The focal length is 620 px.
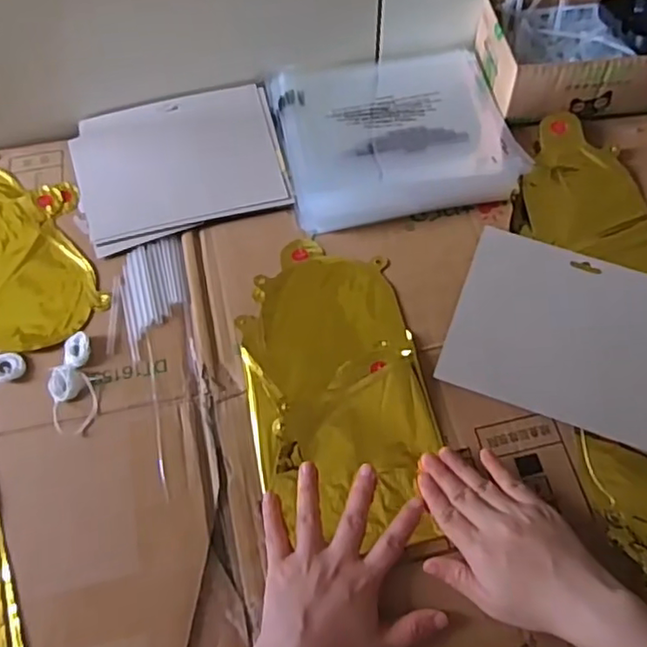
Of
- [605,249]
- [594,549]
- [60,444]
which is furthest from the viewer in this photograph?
[605,249]

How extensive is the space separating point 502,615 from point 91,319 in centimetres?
41.5

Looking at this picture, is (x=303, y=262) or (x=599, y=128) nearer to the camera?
(x=303, y=262)

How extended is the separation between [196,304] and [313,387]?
0.449 ft

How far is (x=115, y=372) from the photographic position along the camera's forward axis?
540 millimetres

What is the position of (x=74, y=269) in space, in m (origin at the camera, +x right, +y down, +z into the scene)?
(-0.235, -0.051, 0.584)

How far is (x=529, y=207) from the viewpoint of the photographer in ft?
1.964

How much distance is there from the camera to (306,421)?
513 mm

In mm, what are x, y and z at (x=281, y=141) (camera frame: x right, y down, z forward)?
(-43, -188, 641)

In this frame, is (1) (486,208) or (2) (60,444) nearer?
(2) (60,444)

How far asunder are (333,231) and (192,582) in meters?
0.334

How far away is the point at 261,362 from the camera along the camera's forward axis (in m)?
0.533

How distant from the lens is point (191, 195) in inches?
24.87

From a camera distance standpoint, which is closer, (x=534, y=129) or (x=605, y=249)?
(x=605, y=249)

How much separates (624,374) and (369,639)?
0.995 feet

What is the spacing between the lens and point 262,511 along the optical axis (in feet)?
1.581

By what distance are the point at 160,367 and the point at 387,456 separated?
210mm

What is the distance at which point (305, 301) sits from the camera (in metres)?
0.563

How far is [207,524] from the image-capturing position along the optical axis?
0.482m

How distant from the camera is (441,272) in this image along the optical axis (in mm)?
572

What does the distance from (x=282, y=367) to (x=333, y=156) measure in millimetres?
225

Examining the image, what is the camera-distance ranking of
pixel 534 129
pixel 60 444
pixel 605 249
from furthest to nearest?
1. pixel 534 129
2. pixel 605 249
3. pixel 60 444

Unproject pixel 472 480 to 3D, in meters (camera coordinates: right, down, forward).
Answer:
(0.115, 0.121, 0.479)
